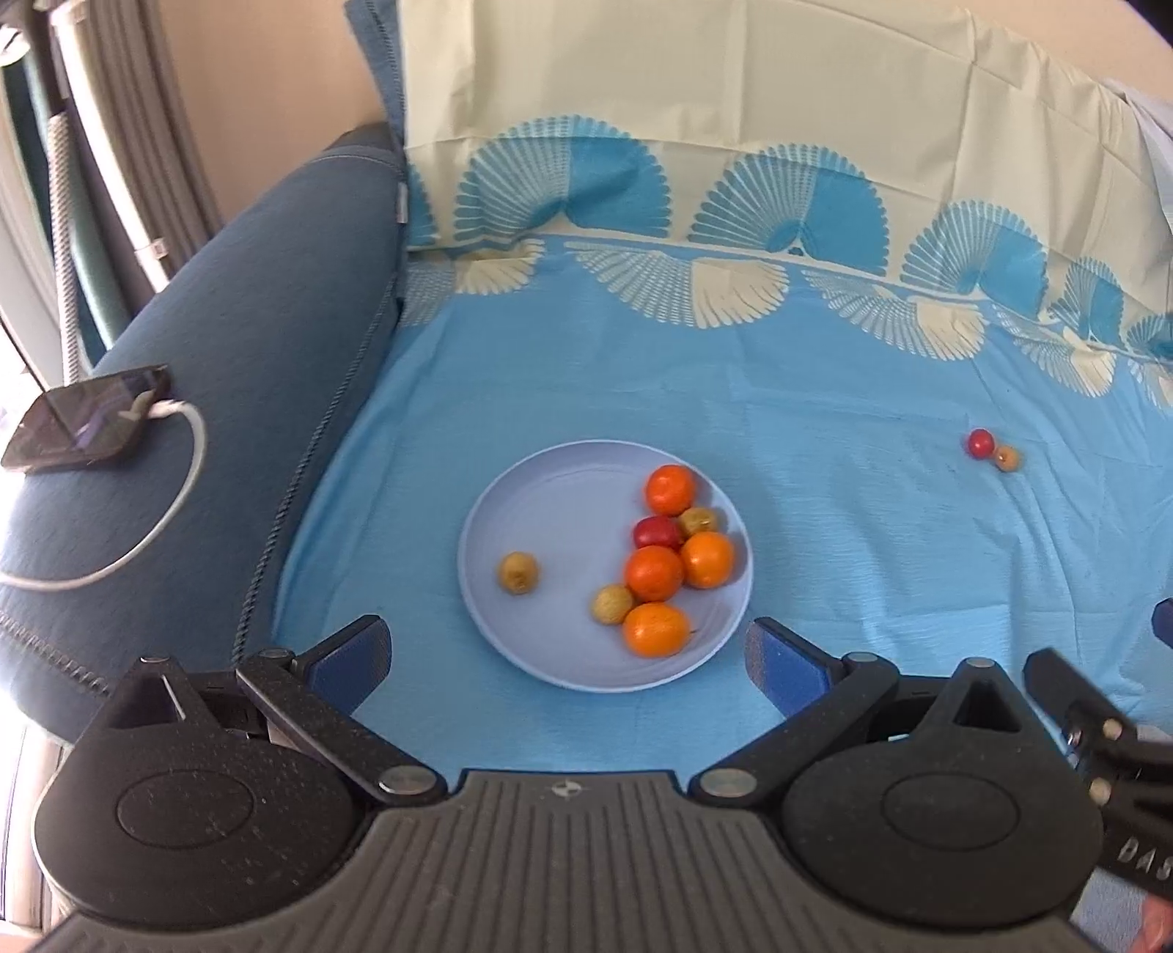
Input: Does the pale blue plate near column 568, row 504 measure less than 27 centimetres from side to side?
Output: Yes.
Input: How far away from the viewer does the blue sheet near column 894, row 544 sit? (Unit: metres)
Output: 0.383 metres.
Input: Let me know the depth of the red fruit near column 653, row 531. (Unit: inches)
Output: 14.6 inches.
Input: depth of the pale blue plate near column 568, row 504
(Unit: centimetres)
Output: 40.5 centimetres.
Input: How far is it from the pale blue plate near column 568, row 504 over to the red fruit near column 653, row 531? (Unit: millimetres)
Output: 70 millimetres.
